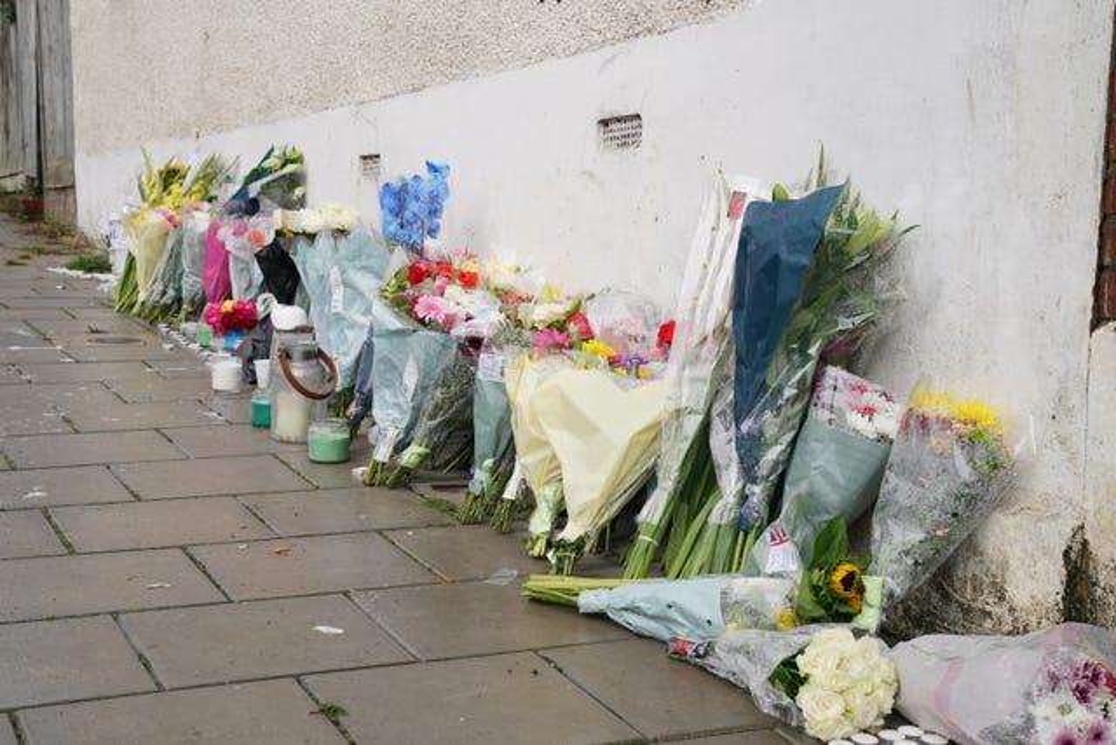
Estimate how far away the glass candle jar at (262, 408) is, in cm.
606.6
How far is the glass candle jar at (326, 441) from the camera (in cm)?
550.0
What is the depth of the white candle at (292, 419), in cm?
582.0
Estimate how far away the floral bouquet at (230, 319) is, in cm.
728.9
